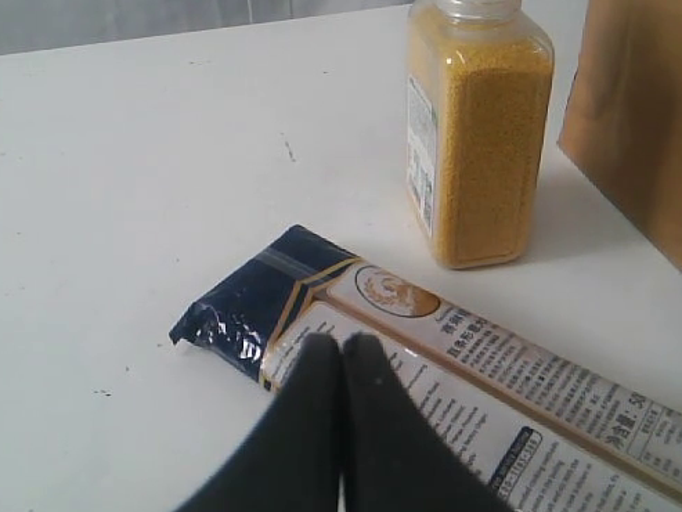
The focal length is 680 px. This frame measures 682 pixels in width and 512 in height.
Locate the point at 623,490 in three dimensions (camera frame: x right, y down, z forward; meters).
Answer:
(0.097, 0.080, 0.246)

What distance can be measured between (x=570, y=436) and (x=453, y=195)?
12.8 centimetres

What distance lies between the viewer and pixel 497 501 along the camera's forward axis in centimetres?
7.3

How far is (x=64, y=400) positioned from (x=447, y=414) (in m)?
0.18

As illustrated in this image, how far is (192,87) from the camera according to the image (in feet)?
1.88

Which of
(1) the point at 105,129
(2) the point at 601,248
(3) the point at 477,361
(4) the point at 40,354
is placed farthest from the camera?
(1) the point at 105,129

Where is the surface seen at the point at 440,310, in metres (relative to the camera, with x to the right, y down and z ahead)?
(0.047, 0.025, 0.323)

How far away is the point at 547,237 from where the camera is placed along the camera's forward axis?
399 mm

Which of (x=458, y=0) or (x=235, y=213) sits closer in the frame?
(x=458, y=0)

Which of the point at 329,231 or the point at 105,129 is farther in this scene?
the point at 105,129

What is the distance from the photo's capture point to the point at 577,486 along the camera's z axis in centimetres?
24.9

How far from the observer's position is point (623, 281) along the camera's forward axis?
368 mm

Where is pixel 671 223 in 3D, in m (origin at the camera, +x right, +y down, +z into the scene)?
(0.175, -0.018, 0.367)

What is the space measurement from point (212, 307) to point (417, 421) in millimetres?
252

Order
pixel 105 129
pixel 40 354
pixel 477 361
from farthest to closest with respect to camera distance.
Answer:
pixel 105 129 > pixel 40 354 > pixel 477 361

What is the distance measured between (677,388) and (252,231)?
0.24 metres

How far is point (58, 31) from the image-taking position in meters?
0.73

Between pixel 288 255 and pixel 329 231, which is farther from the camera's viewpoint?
pixel 329 231

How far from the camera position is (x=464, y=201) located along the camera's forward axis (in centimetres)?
34.3

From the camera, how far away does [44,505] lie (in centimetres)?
29.0

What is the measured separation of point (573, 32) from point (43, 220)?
0.47 meters

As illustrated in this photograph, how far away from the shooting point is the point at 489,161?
1.076 ft

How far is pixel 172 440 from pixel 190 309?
62 mm
